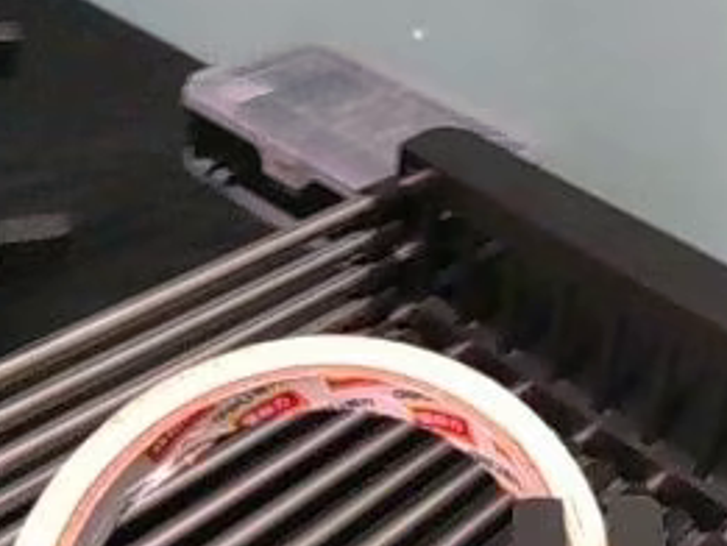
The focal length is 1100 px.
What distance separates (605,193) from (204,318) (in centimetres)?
20.7

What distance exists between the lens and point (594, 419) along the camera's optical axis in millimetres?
398

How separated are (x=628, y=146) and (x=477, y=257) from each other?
0.104m

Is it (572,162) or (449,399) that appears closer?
(449,399)

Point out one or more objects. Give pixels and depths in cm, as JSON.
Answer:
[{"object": "white tape", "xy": [279, 374], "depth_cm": 20.3}]

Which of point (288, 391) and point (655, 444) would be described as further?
point (655, 444)

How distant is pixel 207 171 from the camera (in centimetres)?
55.4

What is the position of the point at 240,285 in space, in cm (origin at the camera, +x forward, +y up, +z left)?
(38.8, -0.4, 4.0)

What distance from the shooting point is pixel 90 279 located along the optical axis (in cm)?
49.5

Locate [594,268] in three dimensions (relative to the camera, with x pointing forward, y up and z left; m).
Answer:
(0.369, 0.001, -0.079)

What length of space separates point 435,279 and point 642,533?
28.3 centimetres

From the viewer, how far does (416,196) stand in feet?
1.386

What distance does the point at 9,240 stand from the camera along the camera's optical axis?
31.8 cm

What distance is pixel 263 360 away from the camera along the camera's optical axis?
202 mm

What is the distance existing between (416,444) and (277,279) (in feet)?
0.254

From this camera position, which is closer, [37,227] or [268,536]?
[37,227]

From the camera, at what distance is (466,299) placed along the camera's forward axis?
436 mm

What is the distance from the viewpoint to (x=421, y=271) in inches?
17.45
